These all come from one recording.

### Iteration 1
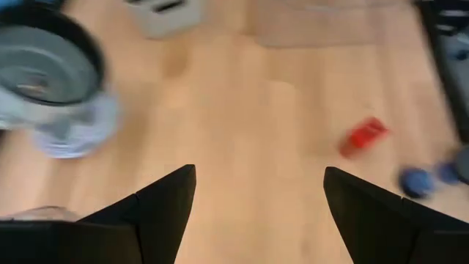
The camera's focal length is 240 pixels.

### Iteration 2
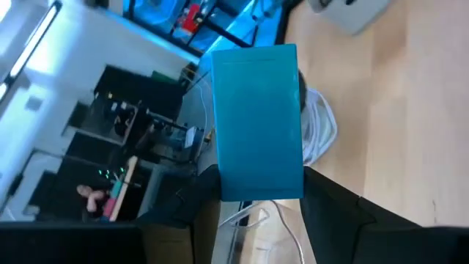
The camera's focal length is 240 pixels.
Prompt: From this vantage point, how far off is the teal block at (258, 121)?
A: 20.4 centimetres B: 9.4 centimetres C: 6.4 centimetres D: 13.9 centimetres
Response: B: 9.4 centimetres

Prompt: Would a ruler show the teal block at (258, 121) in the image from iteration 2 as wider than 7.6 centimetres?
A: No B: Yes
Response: A: No

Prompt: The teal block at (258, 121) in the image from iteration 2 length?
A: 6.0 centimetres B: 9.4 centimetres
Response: A: 6.0 centimetres

